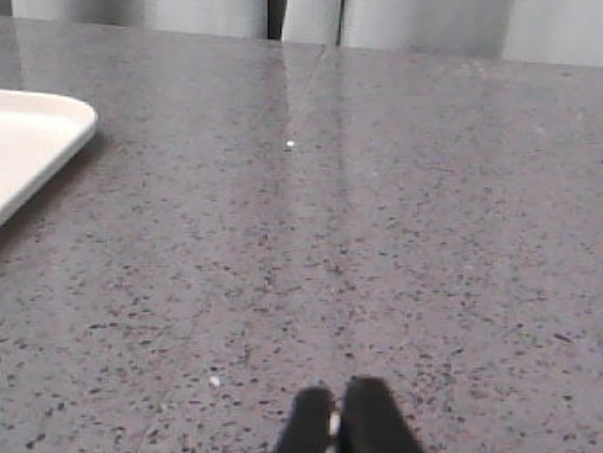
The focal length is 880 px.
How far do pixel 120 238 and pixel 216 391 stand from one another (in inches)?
4.14

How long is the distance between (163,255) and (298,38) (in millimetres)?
328

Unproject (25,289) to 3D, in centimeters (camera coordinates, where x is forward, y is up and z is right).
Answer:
(31.0, -2.2, -9.5)

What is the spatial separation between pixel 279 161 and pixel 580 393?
0.202 meters

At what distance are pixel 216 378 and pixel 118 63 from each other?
0.335 meters

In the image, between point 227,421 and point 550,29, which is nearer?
point 227,421

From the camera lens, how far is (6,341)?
282 mm

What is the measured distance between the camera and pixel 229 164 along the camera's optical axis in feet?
1.371

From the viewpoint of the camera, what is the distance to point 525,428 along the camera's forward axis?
0.829ft

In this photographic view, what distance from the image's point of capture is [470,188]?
0.407 metres

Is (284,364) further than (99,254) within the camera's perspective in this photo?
No

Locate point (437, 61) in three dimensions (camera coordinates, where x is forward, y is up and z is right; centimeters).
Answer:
(59.7, 11.3, 9.4)

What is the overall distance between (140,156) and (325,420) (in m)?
0.335

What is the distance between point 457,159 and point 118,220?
17.5 cm

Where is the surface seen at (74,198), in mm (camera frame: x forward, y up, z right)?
(377, 12, -96)

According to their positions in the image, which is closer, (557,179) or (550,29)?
(557,179)

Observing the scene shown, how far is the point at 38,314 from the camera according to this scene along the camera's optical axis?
0.972 ft

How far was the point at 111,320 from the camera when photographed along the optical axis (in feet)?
0.967

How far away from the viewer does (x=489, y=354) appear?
0.286 metres

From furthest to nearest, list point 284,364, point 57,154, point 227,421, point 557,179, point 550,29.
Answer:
point 550,29 → point 557,179 → point 57,154 → point 284,364 → point 227,421

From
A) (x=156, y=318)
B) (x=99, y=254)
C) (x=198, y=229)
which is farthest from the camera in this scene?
(x=198, y=229)

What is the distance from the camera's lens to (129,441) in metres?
0.242

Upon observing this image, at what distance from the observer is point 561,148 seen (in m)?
0.458
